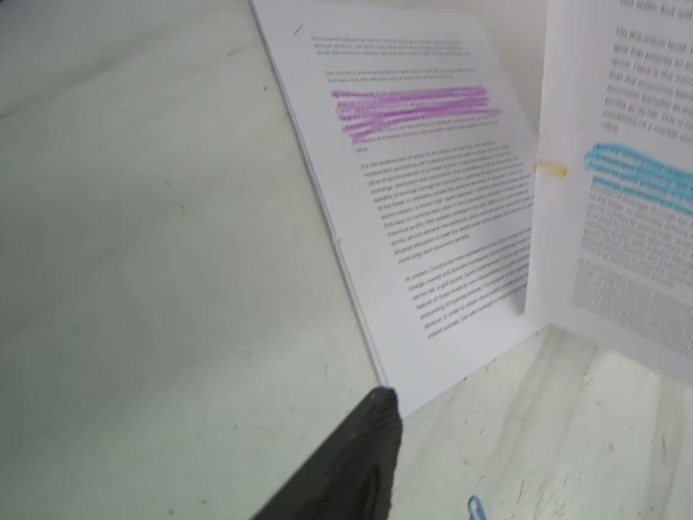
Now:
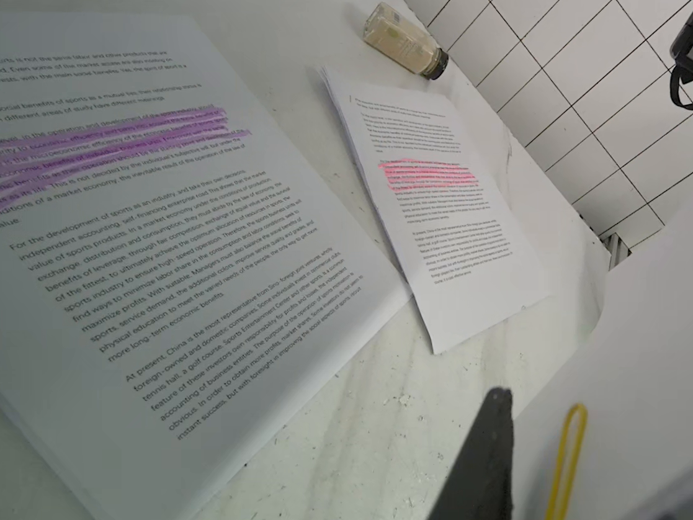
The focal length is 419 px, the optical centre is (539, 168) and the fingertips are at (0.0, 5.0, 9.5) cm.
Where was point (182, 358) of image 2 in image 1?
[438, 277]
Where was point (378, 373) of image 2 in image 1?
[569, 345]
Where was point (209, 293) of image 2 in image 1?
[460, 233]
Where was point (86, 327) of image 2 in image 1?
[390, 233]
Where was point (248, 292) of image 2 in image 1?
[484, 240]
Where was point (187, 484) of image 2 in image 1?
[428, 375]
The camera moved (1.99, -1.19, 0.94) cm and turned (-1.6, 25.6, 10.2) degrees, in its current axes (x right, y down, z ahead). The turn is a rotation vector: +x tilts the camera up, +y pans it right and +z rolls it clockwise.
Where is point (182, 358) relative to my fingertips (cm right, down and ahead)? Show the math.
Same point in image 1: (438, 277)
Lens distortion: small
Without the rotation = (438, 277) rotated by (1.6, -25.6, -10.2) degrees = (229, 328)
Parallax in x = 229 - 182 = 47 px
Pixels from centre = 229 - 539 = -310 px
Depth = (focal length × move right - pixels from centre × move ahead) / parallax = (419 × 1.99 - (-310) × 0.94) / 47 = (833.81 - (-291.4)) / 47 = 1125.21 / 47 = 23.9 cm
Right of the camera ≈ -20.6 cm
Down from the camera ≈ 10.2 cm
Offset = (right, down, depth) - fingertips = (-20.6, 10.2, 23.9) - (0.0, 5.0, 9.5) = (-20.6, 5.2, 14.4) cm
Would closing now pinch that exact spot? no
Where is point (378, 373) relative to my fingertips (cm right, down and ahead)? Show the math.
Same point in image 1: (569, 345)
Lens distortion: small
Without the rotation = (569, 345) rotated by (1.6, -25.6, -10.2) degrees = (409, 349)
Parallax in x = 409 - 378 = 31 px
Pixels from centre = 409 - 539 = -130 px
Depth = (focal length × move right - pixels from centre × move ahead) / parallax = (419 × 1.99 - (-130) × 0.94) / 31 = (833.81 - (-122.2)) / 31 = 956.01 / 31 = 30.8 cm
Right of the camera ≈ -11.9 cm
Down from the camera ≈ 14.2 cm
Offset = (right, down, depth) - fingertips = (-11.9, 14.2, 30.8) - (0.0, 5.0, 9.5) = (-11.9, 9.2, 21.3) cm
Would closing now pinch that exact spot? no
